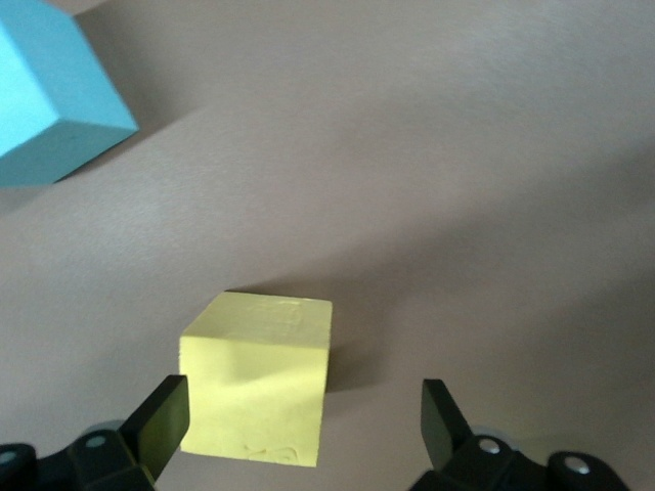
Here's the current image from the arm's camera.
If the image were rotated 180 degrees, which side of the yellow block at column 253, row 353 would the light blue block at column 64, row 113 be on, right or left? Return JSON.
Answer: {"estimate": "right"}
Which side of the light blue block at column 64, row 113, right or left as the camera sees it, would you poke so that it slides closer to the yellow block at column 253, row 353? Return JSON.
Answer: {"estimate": "left"}
